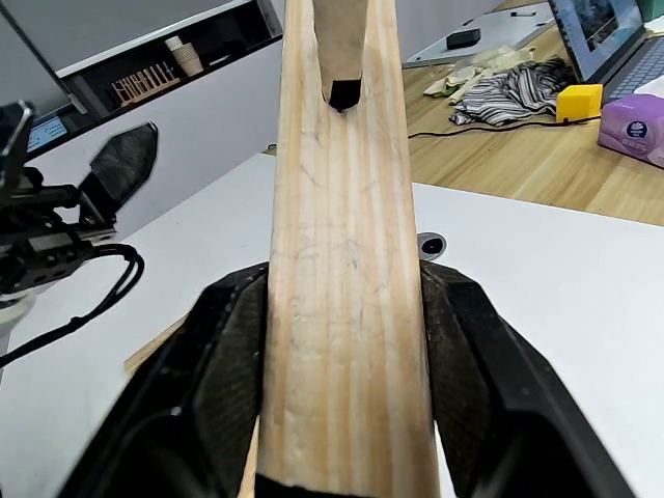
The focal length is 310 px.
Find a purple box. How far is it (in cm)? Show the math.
Pixel: (633, 119)
Edges: (631, 95), (631, 156)
Span in the image = 156 − 95 = 61 px
Actual span ≈ 7.9 cm
Distance from the camera = focal length × actual span / span in the image = 310 × 7.9 / 61 = 40.1 cm
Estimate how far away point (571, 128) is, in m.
0.521
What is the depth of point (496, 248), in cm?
37.3
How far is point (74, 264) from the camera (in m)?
0.179
